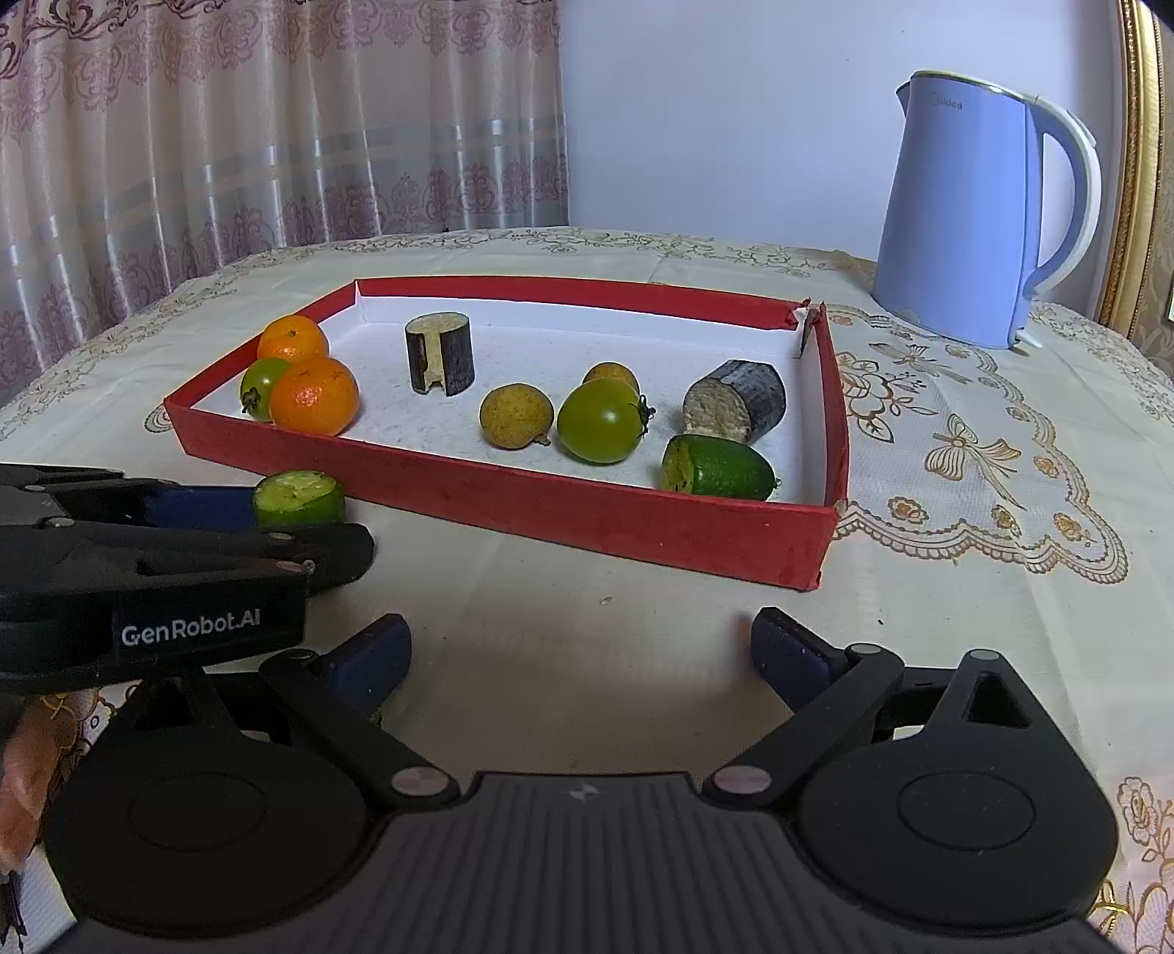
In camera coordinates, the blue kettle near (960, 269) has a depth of 34 centimetres.
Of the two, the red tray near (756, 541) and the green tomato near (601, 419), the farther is the green tomato.
